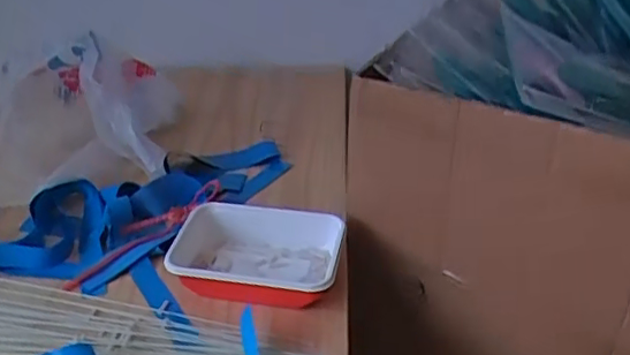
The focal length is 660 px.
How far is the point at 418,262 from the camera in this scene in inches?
27.35

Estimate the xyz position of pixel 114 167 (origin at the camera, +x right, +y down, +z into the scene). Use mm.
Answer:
(-253, -12, 823)

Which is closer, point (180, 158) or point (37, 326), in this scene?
point (37, 326)

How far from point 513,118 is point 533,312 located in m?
0.19

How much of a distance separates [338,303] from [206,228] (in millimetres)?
173

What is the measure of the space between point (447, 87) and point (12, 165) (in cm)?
52.9

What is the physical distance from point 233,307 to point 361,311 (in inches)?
6.39

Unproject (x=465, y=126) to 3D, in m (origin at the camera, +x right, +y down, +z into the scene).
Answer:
(0.139, -0.047, 0.613)

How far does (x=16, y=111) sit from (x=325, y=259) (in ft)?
1.39

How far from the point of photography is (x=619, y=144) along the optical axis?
0.51 m

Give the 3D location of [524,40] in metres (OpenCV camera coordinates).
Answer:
(0.160, -0.104, 0.510)

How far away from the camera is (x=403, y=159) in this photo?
0.67 m

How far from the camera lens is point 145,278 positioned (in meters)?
0.67

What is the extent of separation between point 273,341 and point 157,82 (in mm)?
469

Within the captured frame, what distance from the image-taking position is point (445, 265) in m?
0.67

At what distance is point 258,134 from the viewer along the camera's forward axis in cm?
96.7

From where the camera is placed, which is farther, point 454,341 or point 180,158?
point 180,158

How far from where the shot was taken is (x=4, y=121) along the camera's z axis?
783 mm

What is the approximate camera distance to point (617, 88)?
1.691 ft

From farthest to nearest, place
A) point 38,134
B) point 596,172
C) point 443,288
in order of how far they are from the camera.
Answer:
1. point 38,134
2. point 443,288
3. point 596,172

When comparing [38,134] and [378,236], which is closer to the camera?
[378,236]

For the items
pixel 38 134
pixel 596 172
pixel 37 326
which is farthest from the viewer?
pixel 38 134

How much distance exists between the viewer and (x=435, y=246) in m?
0.67
